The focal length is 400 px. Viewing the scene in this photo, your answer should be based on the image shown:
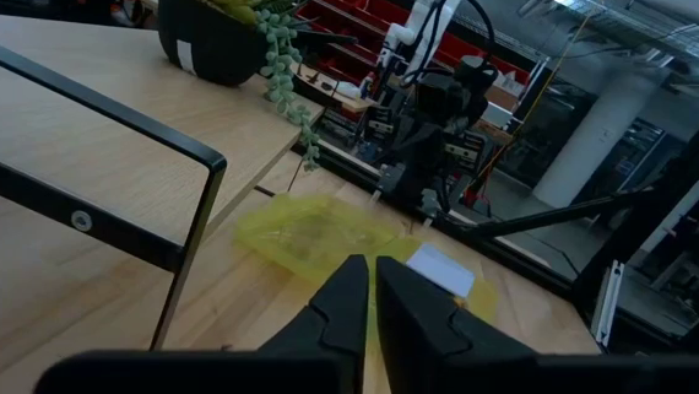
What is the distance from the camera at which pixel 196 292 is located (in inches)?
12.86

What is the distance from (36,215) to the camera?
0.317 metres

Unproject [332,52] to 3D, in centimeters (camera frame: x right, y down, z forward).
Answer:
(-21.2, -182.1, 504.6)

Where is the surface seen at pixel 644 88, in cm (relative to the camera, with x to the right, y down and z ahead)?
(353.0, -129.1, 484.6)

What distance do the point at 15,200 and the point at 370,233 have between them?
0.474 m

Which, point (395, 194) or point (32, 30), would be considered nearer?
point (32, 30)

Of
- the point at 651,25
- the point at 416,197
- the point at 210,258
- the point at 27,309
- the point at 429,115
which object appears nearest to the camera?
the point at 27,309

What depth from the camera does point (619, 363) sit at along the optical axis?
0.117ft

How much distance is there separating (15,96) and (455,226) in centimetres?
69.5

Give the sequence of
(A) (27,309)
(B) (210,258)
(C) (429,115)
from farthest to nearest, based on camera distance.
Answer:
(C) (429,115)
(B) (210,258)
(A) (27,309)

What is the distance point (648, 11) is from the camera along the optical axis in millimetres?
4684

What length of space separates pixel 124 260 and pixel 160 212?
22.0cm

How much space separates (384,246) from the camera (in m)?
0.554

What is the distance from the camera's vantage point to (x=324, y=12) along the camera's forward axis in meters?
5.163

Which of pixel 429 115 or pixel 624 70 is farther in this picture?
pixel 624 70

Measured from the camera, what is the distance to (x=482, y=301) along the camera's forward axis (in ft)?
1.721

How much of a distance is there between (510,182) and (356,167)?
5.050 meters

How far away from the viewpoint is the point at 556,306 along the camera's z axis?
69.4cm

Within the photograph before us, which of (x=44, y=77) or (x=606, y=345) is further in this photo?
(x=606, y=345)

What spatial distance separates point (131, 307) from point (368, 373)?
19.6 cm

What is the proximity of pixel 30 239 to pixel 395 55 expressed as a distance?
8.208 feet

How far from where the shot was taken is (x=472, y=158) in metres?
0.595

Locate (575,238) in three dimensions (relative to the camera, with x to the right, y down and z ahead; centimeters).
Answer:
(284.5, 52.7, 503.2)
